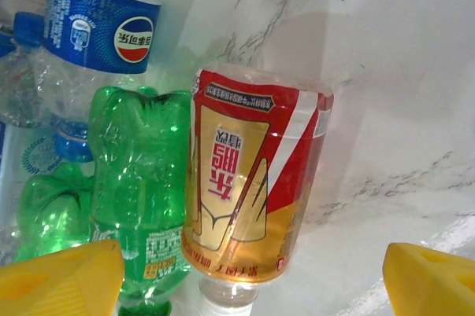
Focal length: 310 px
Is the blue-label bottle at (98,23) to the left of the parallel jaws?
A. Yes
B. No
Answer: A
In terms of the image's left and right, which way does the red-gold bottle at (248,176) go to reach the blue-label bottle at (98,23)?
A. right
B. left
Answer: B
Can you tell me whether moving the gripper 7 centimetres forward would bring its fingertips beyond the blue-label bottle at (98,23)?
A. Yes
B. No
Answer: B
